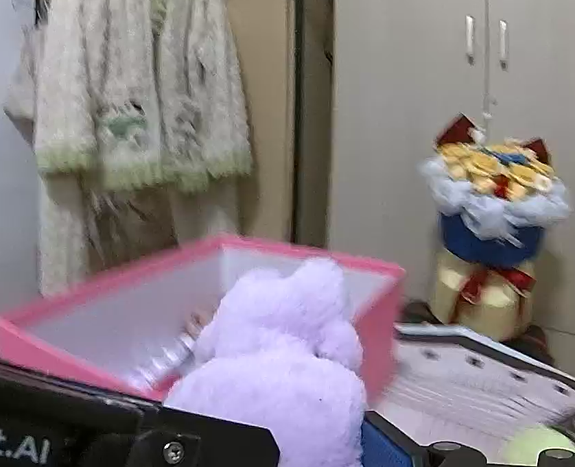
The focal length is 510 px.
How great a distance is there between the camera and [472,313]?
877 millimetres

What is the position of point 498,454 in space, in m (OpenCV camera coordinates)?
(0.177, 0.172, 0.364)

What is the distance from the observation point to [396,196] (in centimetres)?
113.1

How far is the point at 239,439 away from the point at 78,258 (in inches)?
43.11

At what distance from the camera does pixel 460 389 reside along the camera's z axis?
467 millimetres

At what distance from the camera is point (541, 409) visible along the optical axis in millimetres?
434

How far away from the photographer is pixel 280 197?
4.584ft

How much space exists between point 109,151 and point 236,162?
333 millimetres

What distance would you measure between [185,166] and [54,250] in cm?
37.3

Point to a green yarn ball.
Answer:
(535, 442)

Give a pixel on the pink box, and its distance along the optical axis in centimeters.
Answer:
(74, 336), 37.1 centimeters

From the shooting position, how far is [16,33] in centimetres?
139.7

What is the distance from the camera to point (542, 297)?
3.323 feet

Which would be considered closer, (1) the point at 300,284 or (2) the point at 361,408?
(2) the point at 361,408

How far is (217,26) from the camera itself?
1225mm

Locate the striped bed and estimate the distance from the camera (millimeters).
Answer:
(480, 380), 487 millimeters

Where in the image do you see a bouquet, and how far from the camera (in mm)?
(494, 202), 775 mm

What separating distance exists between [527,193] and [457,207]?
124 millimetres

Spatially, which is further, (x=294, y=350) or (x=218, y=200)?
(x=218, y=200)

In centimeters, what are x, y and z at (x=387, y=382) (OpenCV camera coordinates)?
(9.7, 13.8, 46.4)
